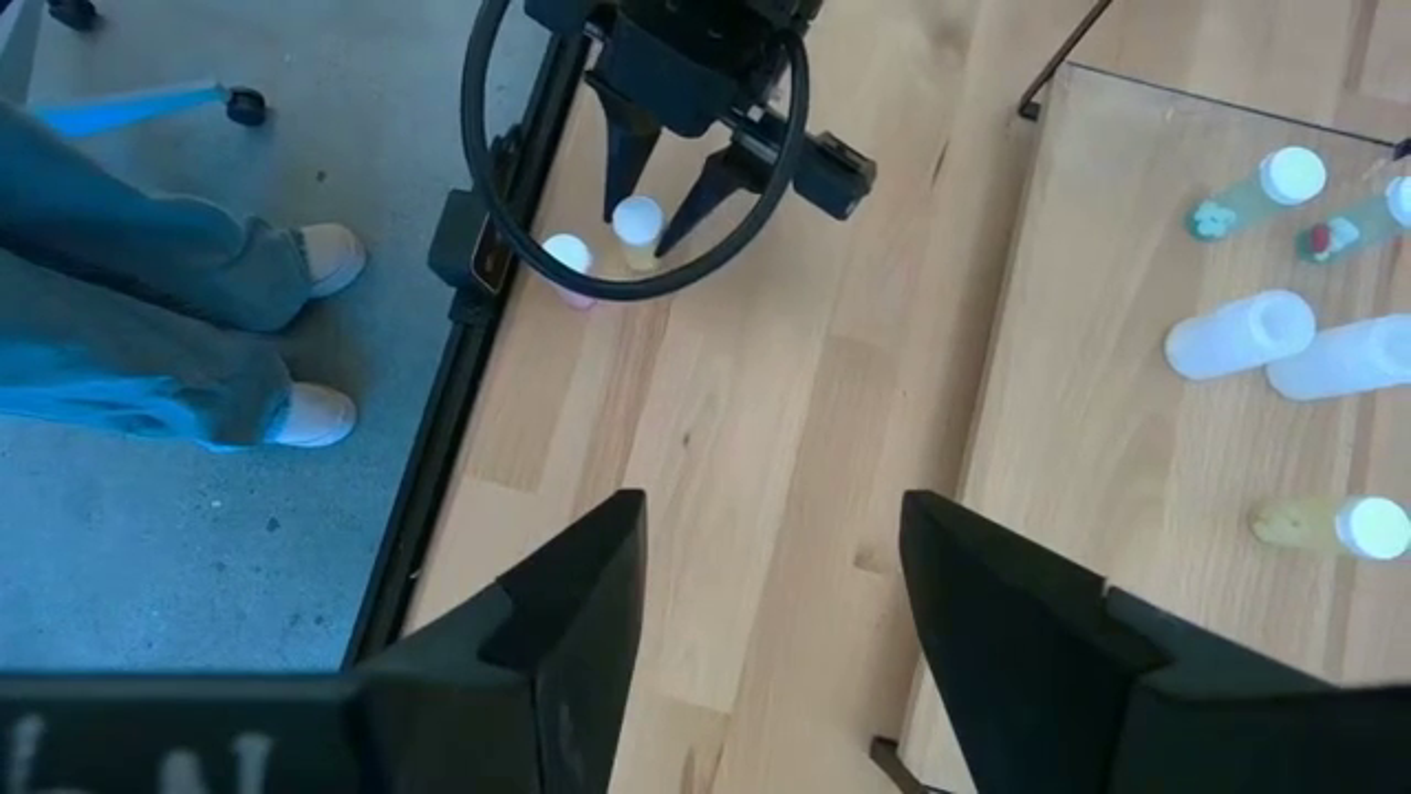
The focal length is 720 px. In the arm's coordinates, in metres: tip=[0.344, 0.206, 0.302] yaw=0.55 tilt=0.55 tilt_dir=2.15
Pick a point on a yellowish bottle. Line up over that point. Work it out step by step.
Yellowish bottle: at (1359, 526)
Where the gripper would land: (733, 527)
Gap right in the picture ≈ 0.275 m
Gap up in the picture ≈ 0.000 m
Picture right, in the arm's axes = (cos(yaw), sin(yaw)) = (cos(0.55), sin(0.55)) = (0.853, 0.523)
Picture up, in the arm's axes = (-sin(yaw), cos(yaw)) = (-0.523, 0.853)
Move = gap right × picture right + gap up × picture up = 0.275 × (0.853, 0.523) + 0.000 × (-0.523, 0.853) = (0.235, 0.144) m
New position = tip + move = (0.344, 0.206) + (0.235, 0.144) = (0.579, 0.350) m
Length of the move = √(0.235² + 0.144²) = 0.276 m
Already lined up (within 0.02 m)? 0.276 ≥ 0.02, so no
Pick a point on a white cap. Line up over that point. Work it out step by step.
White cap: at (1290, 168)
Where the gripper would land: (733, 527)
Gap right in the picture ≈ 0.266 m
Gap up in the picture ≈ 0.169 m
Picture right, in the arm's axes = (cos(yaw), sin(yaw)) = (cos(0.55), sin(0.55)) = (0.853, 0.523)
Picture up, in the arm's axes = (-sin(yaw), cos(yaw)) = (-0.523, 0.853)
Move = gap right × picture right + gap up × picture up = 0.266 × (0.853, 0.523) + 0.169 × (-0.523, 0.853) = (0.139, 0.283) m
New position = tip + move = (0.344, 0.206) + (0.139, 0.283) = (0.483, 0.489) m
Length of the move = √(0.139² + 0.283²) = 0.315 m
Already lined up (within 0.02 m)? 0.315 ≥ 0.02, so no
